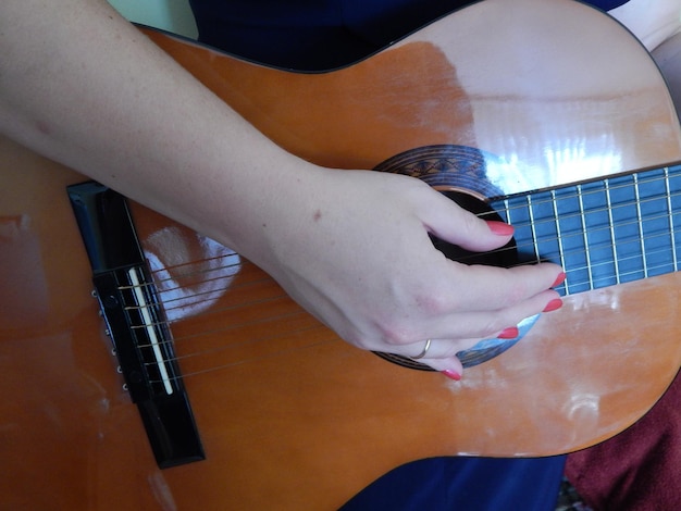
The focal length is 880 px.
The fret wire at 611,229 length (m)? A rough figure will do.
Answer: 0.06
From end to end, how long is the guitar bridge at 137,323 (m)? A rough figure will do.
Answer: 0.17
